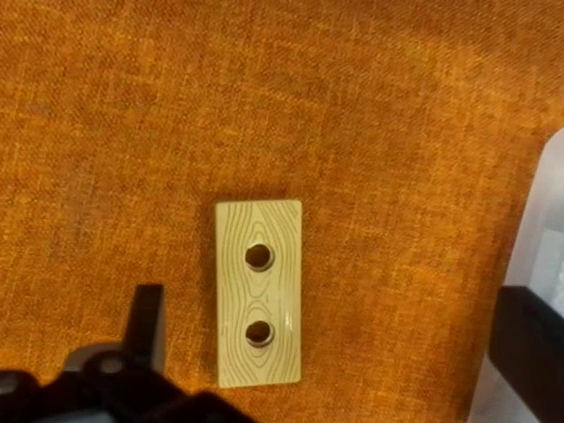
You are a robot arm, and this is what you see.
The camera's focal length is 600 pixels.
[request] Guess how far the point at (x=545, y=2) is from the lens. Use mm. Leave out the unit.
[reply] 319
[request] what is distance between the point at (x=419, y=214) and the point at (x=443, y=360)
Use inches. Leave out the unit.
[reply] 3.1
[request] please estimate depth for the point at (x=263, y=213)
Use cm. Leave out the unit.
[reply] 27.7
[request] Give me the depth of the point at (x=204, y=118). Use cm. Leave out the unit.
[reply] 27.4
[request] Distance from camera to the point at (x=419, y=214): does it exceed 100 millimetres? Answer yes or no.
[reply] yes
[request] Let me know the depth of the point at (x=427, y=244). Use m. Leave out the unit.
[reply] 0.311
